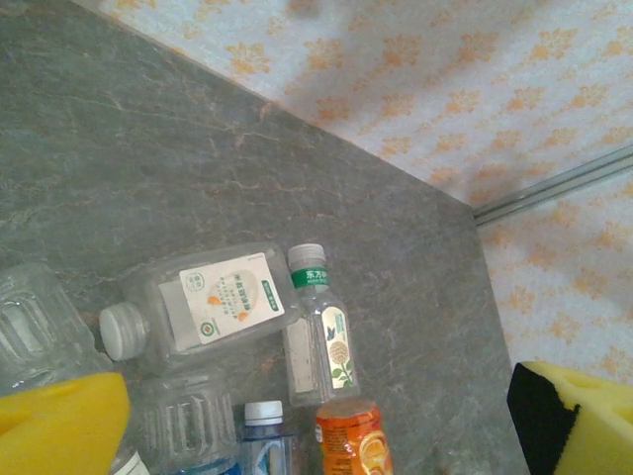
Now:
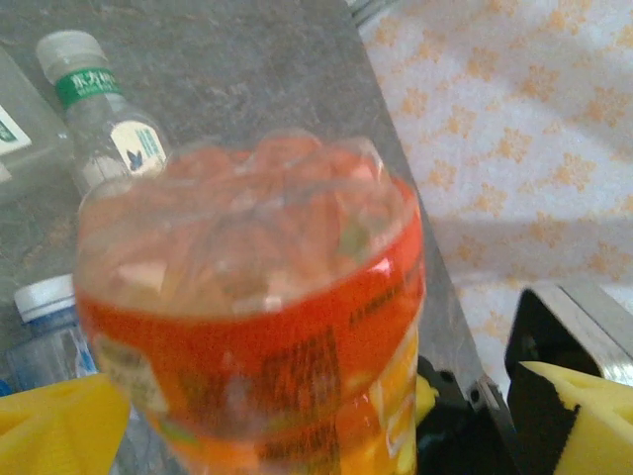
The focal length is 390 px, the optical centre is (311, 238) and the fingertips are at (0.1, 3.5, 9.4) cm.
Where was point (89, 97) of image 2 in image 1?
[313, 285]
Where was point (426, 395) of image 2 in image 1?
out of view
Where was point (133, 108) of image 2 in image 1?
[335, 297]
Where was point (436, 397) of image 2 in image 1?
out of view
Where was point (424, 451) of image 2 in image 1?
out of view
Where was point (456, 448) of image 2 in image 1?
out of view
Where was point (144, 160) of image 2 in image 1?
[335, 335]
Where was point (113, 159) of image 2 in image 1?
[318, 330]
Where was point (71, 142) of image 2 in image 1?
[300, 315]
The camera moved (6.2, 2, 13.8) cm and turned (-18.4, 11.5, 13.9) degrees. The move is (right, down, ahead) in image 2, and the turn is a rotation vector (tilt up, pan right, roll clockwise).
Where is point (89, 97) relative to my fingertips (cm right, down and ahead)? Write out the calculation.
In image 1: (313, 285)
Lens distortion: small
Without the rotation = (313, 285) rotated by (18.4, -11.5, -13.9) degrees = (229, 167)
Disparity in x = 229 − 89 = 140 px
Pixels from centre = 229 − 311 = -82 px
Depth = (focal length × move right − pixels from centre × move ahead) / disparity = (390 × 6.2 − (-82) × 13.8) / 140 = (2418 − (-1131.6)) / 140 = 3549.6 / 140 = 25.4 cm
Right of the camera ≈ -14.6 cm
Down from the camera ≈ -9.3 cm
From the fingertips = (right, down, depth) − fingertips = (-14.6, -9.3, 25.4) − (0.1, 3.5, 9.4) = (-14.7, -12.8, 16.0) cm
Is that point where the fingertips would close? no
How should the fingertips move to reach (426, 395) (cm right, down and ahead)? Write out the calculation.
In image 1: out of view, so can't triangulate
Estimated depth ≈ 16.3 cm
Right of the camera = (x − centre x) × depth / focal length = (426 − 311) × 16.3 / 390 = 4.8 cm
Down from the camera = (y − centre y) × depth / focal length = (395 − 238) × 16.3 / 390 = 6.6 cm
From the fingertips = (right, down, depth) − fingertips = (4.8, 6.6, 16.3) − (0.1, 3.5, 9.4) = (4.7, 3.1, 6.9) cm
Is that point where the fingertips would close? no
